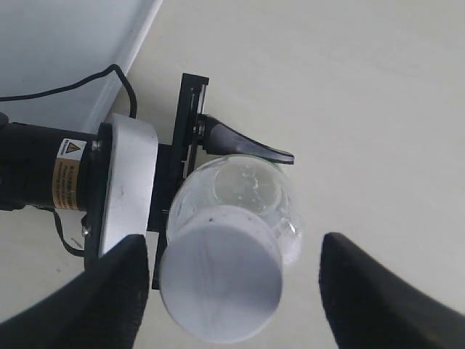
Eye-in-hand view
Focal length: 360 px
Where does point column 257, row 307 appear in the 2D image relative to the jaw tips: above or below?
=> In the 2D image, point column 257, row 307 is below the jaw tips.
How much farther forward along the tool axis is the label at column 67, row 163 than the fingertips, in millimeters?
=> 121mm from the fingertips.
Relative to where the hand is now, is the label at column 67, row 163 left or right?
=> Pretty sure it's left.
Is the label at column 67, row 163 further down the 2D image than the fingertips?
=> No.
